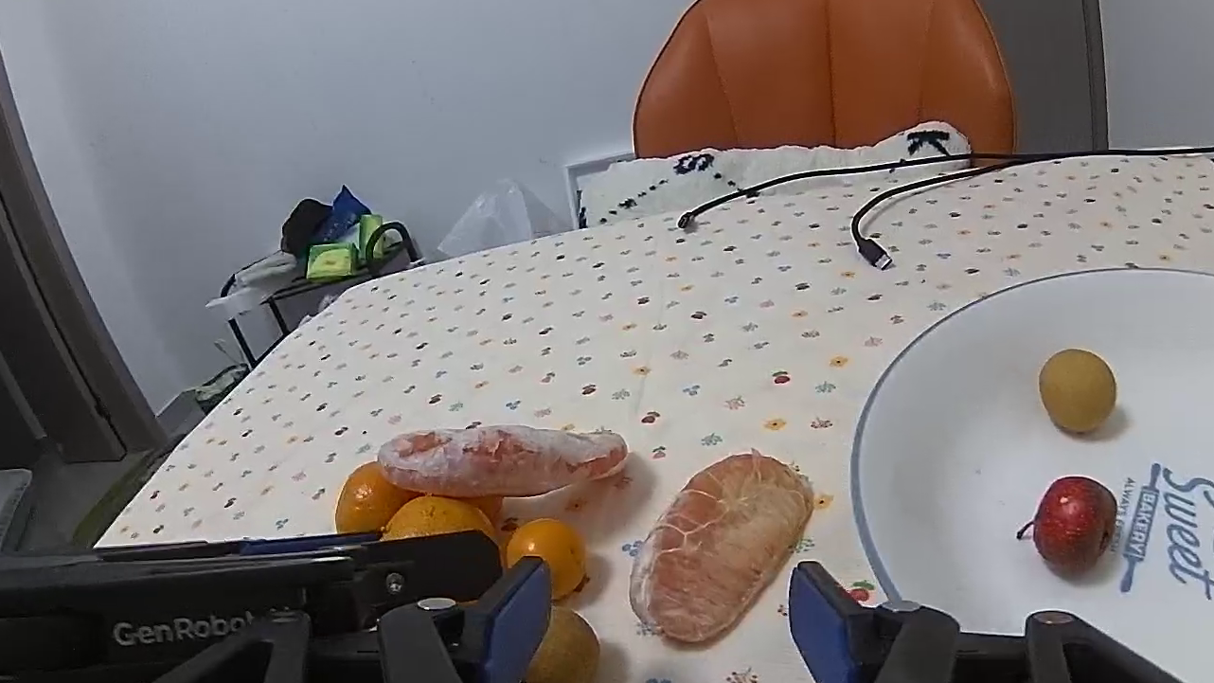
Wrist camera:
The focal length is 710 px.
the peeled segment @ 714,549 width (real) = 4 centimetres.
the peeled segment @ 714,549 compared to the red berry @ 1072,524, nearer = The red berry.
